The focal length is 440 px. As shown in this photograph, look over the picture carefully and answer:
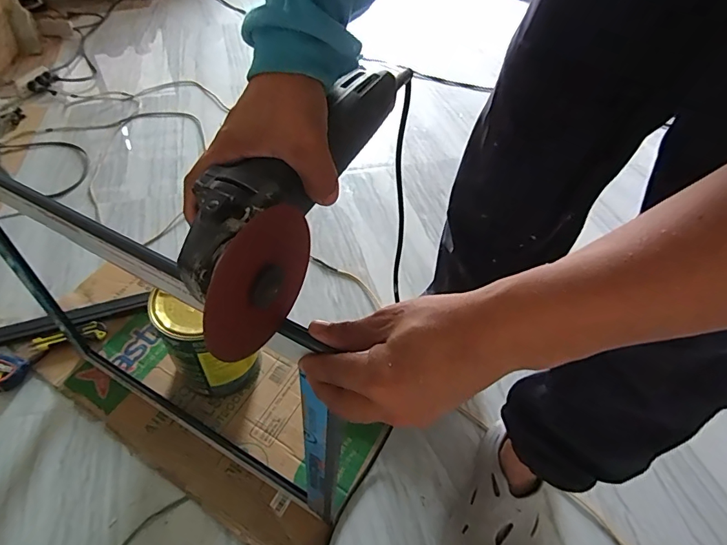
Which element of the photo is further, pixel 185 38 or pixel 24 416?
pixel 185 38

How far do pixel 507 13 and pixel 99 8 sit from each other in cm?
214.2

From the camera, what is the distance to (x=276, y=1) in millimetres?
287

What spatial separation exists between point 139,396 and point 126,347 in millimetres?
127

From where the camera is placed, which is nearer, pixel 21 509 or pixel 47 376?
pixel 21 509

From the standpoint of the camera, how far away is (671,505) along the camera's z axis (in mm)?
769

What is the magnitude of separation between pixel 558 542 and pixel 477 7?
2464 mm

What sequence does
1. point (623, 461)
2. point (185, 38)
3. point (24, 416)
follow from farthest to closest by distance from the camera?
1. point (185, 38)
2. point (24, 416)
3. point (623, 461)

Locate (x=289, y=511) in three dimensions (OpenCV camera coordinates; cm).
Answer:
(-12.2, 38.0, 68.2)

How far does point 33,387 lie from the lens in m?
0.77

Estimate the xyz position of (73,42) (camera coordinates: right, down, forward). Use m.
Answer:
(-1.358, -1.076, 1.885)

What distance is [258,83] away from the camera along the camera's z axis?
0.991 feet

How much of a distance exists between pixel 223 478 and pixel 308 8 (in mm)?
694

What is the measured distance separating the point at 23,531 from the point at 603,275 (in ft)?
2.84

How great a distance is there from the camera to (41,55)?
5.845 feet

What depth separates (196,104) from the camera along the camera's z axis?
5.011ft

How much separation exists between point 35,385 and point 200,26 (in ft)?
6.35

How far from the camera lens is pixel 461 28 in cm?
240.4

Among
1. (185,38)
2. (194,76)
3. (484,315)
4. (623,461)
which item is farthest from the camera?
(185,38)

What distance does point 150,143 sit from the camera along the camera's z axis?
4.469 ft

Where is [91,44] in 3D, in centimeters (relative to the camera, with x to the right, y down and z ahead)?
(-127.6, -107.0, 189.7)

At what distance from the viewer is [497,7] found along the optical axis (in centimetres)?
238.0

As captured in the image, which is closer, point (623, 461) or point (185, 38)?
point (623, 461)
